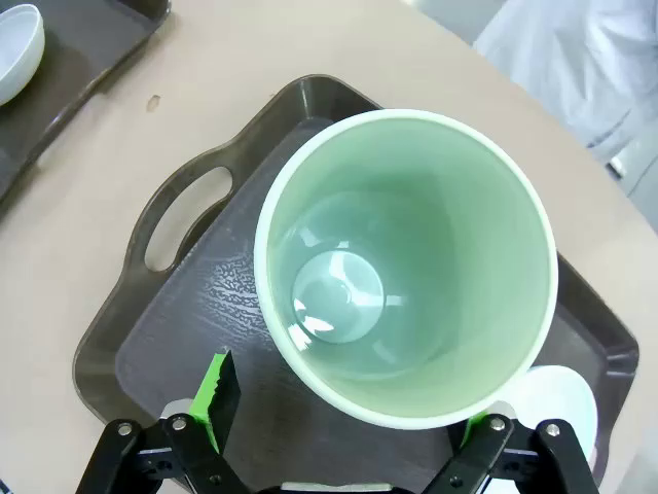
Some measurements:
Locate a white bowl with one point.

x=555, y=407

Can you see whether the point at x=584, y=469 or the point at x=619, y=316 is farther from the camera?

The point at x=619, y=316

